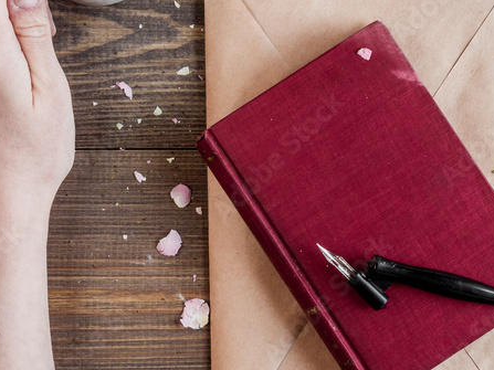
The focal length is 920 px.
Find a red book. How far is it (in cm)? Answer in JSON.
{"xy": [369, 204], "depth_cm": 45.5}
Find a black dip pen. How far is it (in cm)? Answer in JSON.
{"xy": [469, 291], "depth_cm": 43.8}
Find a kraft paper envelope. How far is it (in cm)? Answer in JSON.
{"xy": [486, 120], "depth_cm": 47.5}
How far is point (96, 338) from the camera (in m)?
0.473
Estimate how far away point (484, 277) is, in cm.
45.6
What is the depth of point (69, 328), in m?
0.473
